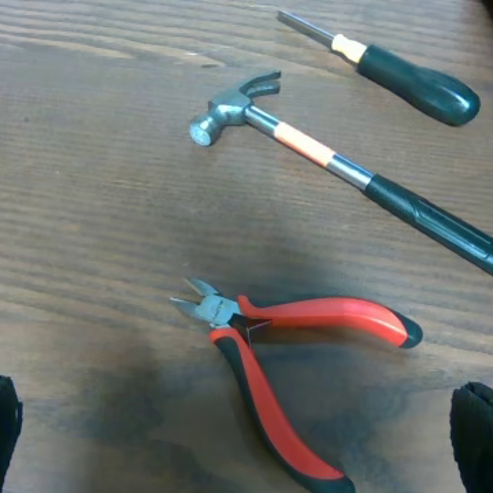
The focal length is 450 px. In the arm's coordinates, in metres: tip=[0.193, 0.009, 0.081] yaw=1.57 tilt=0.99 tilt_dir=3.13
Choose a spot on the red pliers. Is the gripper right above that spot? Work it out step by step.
Red pliers: at (229, 315)
Spot straight below the gripper: (229, 452)
Offset right in the image: about -0.001 m
Offset up in the image: about 0.053 m
Image right, in the arm's axes = (cos(yaw), sin(yaw)) = (cos(1.57), sin(1.57)) = (0.001, 1.000)
Image up, in the arm's axes = (-sin(yaw), cos(yaw)) = (-1.000, 0.001)
Move = offset right * image right + offset up * image up = -0.001 * (0.001, 1.000) + 0.053 * (-1.000, 0.001) = (-0.053, -0.001) m
Target = tip + move = (0.193, 0.009) + (-0.053, -0.001) = (0.140, 0.008) m
Distance to move = sqrt((-0.053)^2 + (-0.001)^2) = 0.053 m
Lined up (within 0.02 m)? 0.053 >= 0.02, so no
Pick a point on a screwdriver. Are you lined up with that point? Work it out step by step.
Screwdriver: at (436, 93)
Spot straight below the gripper: (229, 452)
Offset right in the image: about 0.117 m
Offset up in the image: about 0.189 m
Image right, in the arm's axes = (cos(yaw), sin(yaw)) = (cos(1.57), sin(1.57)) = (0.001, 1.000)
Image up, in the arm's axes = (-sin(yaw), cos(yaw)) = (-1.000, 0.001)
Move = offset right * image right + offset up * image up = 0.117 * (0.001, 1.000) + 0.189 * (-1.000, 0.001) = (-0.189, 0.117) m
Target = tip + move = (0.193, 0.009) + (-0.189, 0.117) = (0.004, 0.126) m
Distance to move = sqrt((-0.189)^2 + 0.117^2) = 0.222 m
Lined up (within 0.02 m)? 0.222 >= 0.02, so no
